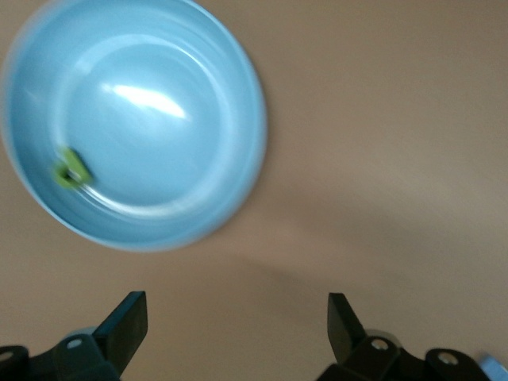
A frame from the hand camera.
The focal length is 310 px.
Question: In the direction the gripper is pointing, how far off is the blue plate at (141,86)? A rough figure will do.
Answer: 10 cm or so.

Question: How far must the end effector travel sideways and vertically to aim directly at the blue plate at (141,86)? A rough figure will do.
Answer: Adjust 8 cm left and 14 cm up.

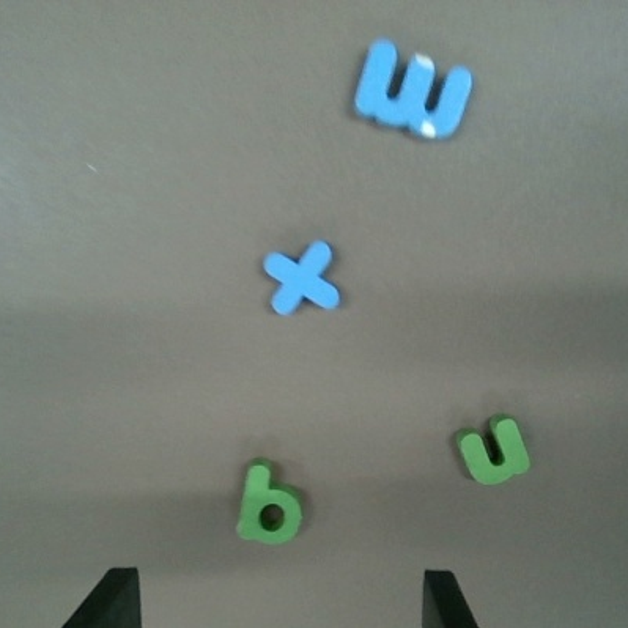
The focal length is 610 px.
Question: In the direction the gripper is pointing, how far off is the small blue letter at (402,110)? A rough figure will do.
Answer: 6 cm or so.

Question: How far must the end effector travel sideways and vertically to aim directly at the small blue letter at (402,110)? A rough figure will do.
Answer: Adjust 4 cm right and 15 cm up.

